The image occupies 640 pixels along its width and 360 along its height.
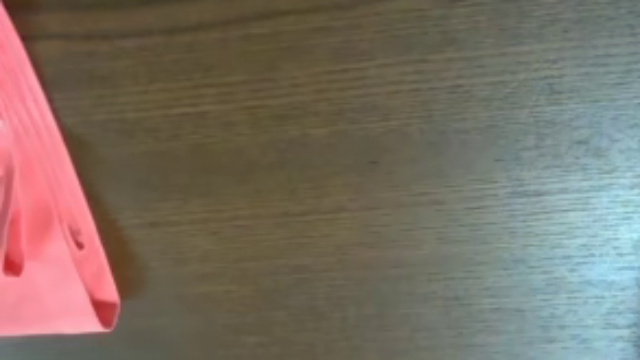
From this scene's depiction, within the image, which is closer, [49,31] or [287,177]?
[49,31]

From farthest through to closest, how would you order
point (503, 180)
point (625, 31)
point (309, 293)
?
point (309, 293) > point (503, 180) > point (625, 31)

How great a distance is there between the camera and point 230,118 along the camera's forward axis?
0.820ft

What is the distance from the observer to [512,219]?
0.264 m

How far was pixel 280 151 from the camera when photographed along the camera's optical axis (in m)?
0.255

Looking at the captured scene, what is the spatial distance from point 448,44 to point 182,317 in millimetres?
154

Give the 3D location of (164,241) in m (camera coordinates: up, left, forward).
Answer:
(-0.024, 0.060, 0.276)

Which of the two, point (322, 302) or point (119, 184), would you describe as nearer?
point (119, 184)

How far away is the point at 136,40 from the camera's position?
238 millimetres

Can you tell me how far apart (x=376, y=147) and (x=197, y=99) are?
0.064 meters

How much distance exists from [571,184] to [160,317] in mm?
172

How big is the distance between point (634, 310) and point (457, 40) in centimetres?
13.9

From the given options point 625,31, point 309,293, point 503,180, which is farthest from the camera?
point 309,293

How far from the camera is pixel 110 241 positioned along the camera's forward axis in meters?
0.278

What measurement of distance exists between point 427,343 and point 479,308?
2.8 cm

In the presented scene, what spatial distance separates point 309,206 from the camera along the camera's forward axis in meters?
0.266

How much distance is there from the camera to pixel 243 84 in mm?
244

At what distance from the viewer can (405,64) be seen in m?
0.238

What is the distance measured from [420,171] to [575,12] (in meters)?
0.073

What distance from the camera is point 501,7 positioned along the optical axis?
0.745 ft

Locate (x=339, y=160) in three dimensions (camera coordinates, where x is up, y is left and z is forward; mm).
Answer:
(7, -7, 256)

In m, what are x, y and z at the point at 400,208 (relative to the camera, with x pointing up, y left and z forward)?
(-0.011, -0.030, 0.264)

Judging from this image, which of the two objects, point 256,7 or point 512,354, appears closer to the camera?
point 256,7
